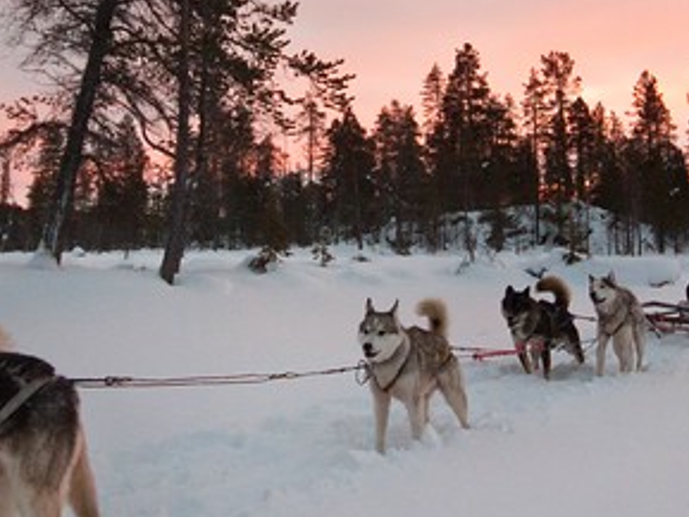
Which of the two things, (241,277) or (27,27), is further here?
(241,277)

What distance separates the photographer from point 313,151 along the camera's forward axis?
52.7 m

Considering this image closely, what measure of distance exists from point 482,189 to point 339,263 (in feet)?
80.0

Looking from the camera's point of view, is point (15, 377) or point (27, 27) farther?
point (27, 27)

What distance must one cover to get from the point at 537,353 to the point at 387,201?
42704mm

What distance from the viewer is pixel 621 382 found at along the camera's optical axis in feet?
29.4

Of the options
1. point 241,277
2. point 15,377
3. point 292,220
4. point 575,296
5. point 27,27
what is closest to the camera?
point 15,377

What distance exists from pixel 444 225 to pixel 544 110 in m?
13.3

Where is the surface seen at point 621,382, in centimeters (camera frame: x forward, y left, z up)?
(896, -336, -142)

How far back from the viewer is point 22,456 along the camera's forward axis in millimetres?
3813

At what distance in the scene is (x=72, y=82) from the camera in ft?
46.7

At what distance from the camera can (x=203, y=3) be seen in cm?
1400

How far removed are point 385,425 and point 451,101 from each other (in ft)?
129

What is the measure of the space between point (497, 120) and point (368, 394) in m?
37.6

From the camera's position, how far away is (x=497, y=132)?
44.1 m

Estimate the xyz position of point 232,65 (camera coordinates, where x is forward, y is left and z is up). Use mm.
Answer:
(13789, 2503, 4283)

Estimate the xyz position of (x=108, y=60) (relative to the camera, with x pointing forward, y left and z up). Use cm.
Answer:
(1414, 542, 457)

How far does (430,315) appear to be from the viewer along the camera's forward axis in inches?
285

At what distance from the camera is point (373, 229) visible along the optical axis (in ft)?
187

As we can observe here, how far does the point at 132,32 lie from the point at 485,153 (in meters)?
33.4

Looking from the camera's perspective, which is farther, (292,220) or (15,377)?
(292,220)

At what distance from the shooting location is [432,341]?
682cm

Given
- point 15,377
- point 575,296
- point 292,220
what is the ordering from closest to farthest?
1. point 15,377
2. point 575,296
3. point 292,220
